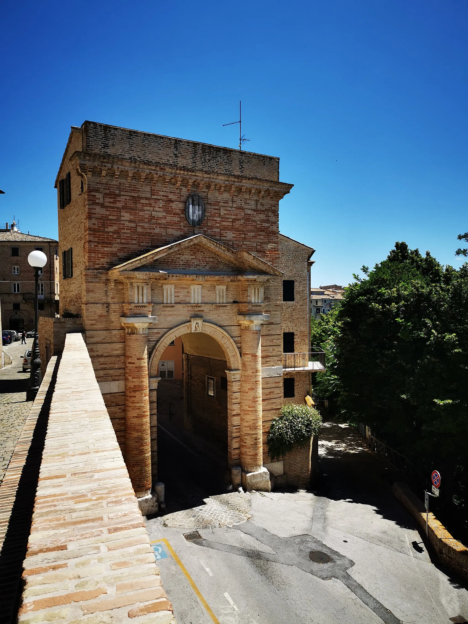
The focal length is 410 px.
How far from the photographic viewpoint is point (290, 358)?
22797mm

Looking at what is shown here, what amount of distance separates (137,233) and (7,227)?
184ft

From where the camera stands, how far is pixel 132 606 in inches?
89.6

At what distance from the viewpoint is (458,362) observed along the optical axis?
46.8 feet

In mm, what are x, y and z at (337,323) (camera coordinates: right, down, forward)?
(5326, 613, 21094)

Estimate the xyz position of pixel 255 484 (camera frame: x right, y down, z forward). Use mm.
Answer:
(809, 6540, 15469)

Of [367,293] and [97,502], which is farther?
[367,293]

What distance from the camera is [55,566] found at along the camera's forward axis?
8.50 ft

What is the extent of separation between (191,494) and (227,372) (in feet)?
14.9

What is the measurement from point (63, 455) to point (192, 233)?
11.5 m

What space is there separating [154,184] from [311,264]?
12034mm

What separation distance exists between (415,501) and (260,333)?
27.3ft

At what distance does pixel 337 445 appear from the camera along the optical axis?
2503 centimetres

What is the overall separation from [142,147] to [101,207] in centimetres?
262

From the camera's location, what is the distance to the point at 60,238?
58.2ft

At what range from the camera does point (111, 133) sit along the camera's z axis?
13422 mm

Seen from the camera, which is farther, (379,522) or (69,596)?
(379,522)

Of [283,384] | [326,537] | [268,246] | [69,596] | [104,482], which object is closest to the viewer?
[69,596]

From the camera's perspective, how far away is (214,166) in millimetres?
15336

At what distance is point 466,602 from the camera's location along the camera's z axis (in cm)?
1013

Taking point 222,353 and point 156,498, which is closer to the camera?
point 156,498

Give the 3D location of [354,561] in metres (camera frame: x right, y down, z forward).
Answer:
(3.37, 6.94, 11.37)

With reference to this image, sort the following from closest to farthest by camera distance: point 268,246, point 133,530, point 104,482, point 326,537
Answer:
point 133,530 → point 104,482 → point 326,537 → point 268,246
